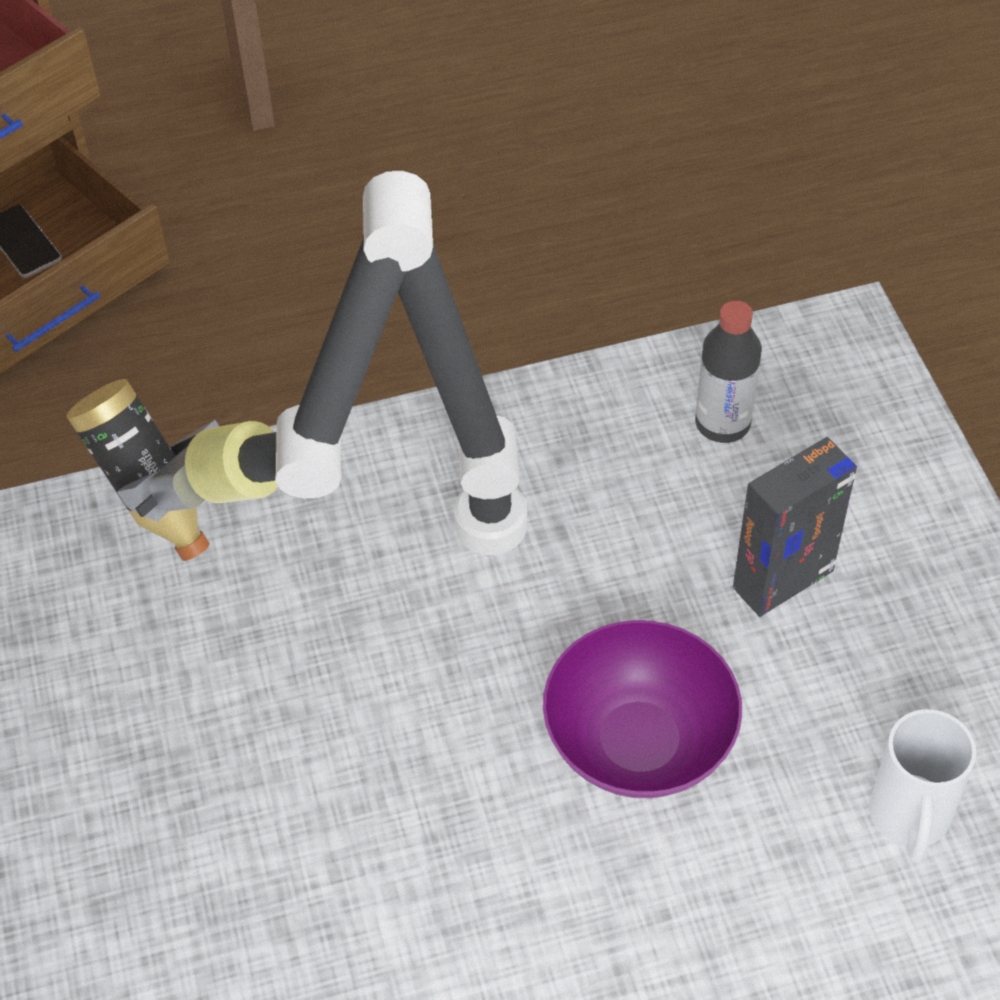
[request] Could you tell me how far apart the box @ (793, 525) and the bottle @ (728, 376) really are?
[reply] 0.20 metres
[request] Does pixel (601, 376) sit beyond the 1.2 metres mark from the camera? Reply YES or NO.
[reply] YES
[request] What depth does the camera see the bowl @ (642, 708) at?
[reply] 1.69 metres
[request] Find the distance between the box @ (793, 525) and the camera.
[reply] 1.65 metres
